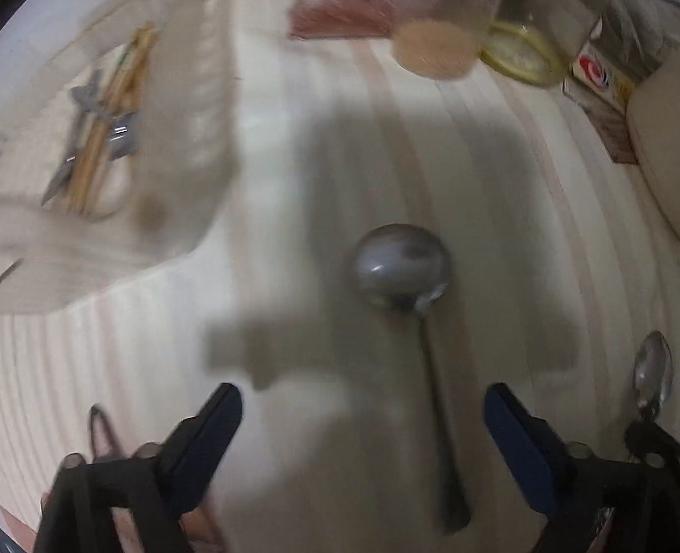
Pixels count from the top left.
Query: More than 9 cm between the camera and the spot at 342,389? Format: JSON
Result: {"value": true}
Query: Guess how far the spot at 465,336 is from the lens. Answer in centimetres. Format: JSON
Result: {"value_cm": 13.3}
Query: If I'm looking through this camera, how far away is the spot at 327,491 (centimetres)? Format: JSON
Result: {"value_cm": 12.8}
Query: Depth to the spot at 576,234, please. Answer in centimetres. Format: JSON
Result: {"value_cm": 13.5}
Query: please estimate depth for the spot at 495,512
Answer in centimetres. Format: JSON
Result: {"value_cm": 11.7}
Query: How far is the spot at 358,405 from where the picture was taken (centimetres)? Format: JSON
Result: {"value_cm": 13.3}
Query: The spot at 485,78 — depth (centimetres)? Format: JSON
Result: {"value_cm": 15.2}
